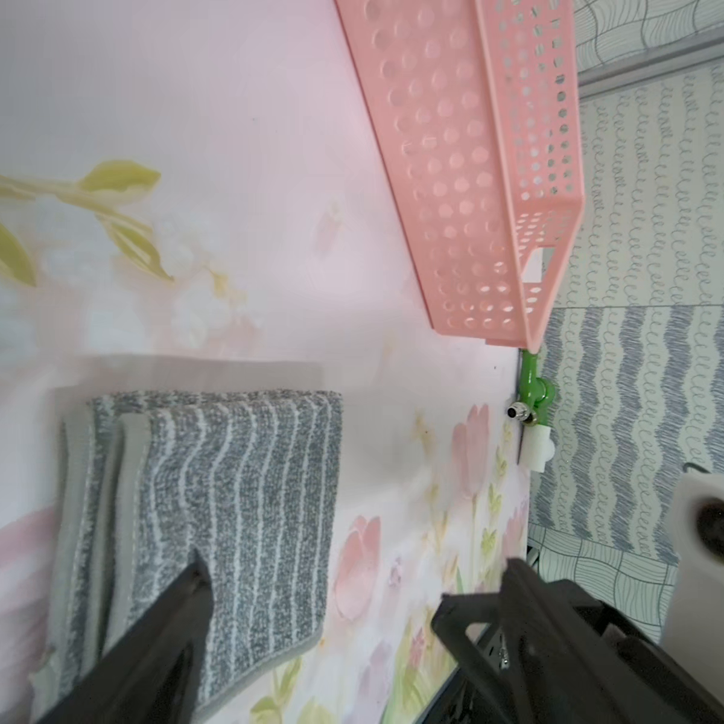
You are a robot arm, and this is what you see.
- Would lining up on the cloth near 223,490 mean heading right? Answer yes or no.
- no
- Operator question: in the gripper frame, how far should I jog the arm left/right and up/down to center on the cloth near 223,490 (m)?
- 0.057 meters to the left, then 0.039 meters down
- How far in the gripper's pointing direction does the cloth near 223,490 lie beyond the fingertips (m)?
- 0.067 meters
